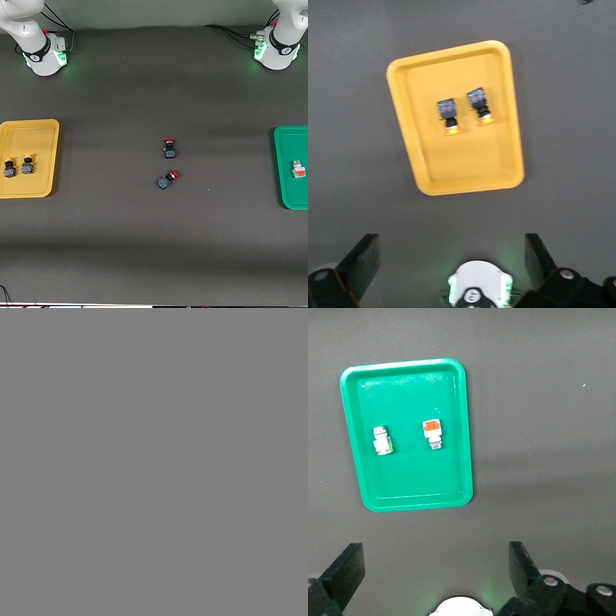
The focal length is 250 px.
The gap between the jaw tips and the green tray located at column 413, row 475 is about 444 millimeters.
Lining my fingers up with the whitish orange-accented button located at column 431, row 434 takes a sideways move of 36 millimeters left.
